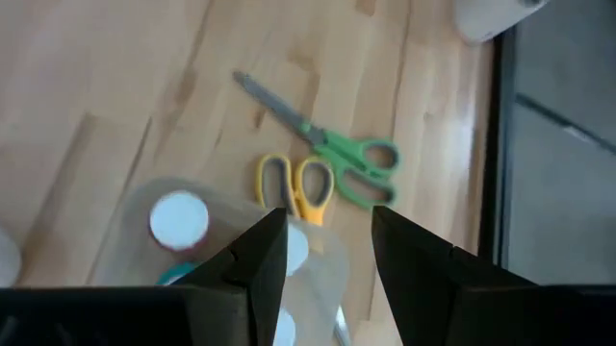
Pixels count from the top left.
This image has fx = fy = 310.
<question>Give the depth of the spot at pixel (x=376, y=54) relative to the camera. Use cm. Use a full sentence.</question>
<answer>The distance from the camera to the spot at pixel (x=376, y=54) is 35.3 centimetres.</answer>
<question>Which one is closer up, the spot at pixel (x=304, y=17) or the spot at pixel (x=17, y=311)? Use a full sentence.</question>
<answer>In the comparison between the spot at pixel (x=304, y=17) and the spot at pixel (x=17, y=311), the closer to the camera is the spot at pixel (x=17, y=311).</answer>
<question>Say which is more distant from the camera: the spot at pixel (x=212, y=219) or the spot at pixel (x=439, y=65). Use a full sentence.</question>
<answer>Of the spot at pixel (x=212, y=219) and the spot at pixel (x=439, y=65), the camera is farther from the spot at pixel (x=439, y=65).</answer>
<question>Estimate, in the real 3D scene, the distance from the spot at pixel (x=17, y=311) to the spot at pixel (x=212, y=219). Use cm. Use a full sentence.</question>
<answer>Taking depth into account, the spot at pixel (x=17, y=311) and the spot at pixel (x=212, y=219) are 23.1 centimetres apart.</answer>
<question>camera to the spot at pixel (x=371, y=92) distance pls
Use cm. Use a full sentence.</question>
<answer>Relative to the camera, the spot at pixel (x=371, y=92) sits at a depth of 34.1 centimetres.</answer>
